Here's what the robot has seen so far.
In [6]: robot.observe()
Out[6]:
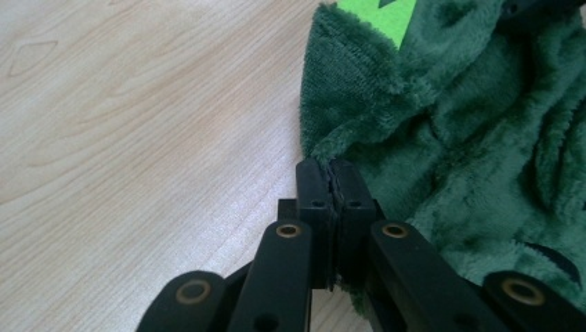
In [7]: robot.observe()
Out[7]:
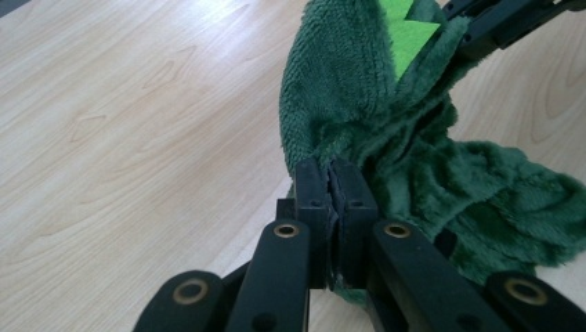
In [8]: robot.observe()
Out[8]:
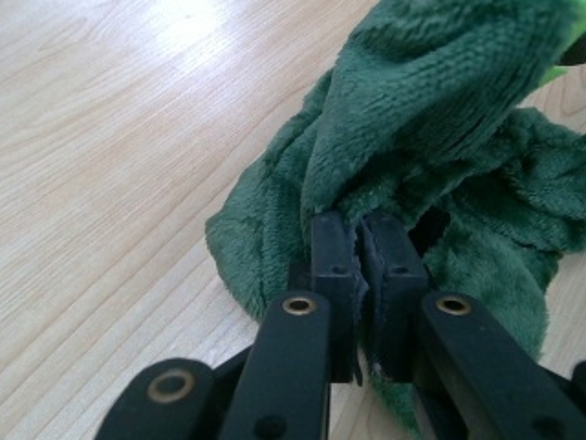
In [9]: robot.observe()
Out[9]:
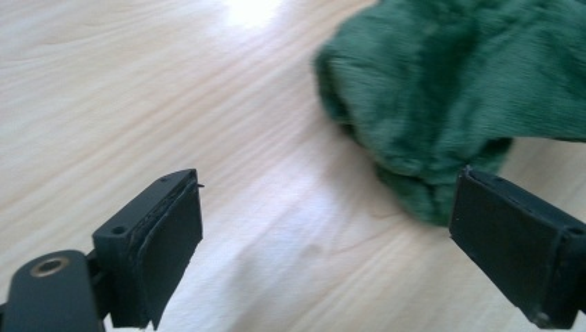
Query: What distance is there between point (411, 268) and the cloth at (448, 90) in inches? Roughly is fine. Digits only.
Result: 3
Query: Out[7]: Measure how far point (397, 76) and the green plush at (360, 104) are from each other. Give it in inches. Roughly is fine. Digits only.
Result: 1
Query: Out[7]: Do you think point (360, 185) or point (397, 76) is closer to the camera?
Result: point (360, 185)
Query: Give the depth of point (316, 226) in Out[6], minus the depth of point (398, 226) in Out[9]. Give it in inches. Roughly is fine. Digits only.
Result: -3
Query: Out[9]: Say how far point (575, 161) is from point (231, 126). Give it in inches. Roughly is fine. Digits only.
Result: 8
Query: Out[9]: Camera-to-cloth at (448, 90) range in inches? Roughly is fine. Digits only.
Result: 5
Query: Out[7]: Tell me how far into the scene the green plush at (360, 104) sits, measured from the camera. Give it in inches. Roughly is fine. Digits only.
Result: 4
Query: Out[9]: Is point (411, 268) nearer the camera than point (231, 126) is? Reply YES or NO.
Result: YES
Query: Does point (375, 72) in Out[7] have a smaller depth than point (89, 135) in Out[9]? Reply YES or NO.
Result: YES
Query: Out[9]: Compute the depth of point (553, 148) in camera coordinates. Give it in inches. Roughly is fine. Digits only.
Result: 7
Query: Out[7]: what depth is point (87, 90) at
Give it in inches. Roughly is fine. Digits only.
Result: 10
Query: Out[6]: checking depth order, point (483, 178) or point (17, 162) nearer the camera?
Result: point (483, 178)
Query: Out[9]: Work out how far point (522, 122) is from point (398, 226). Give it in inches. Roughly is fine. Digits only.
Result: 3
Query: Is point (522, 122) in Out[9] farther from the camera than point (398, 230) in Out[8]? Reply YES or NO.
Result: YES
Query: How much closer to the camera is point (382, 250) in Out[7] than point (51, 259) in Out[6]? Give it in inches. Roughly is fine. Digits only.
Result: 3
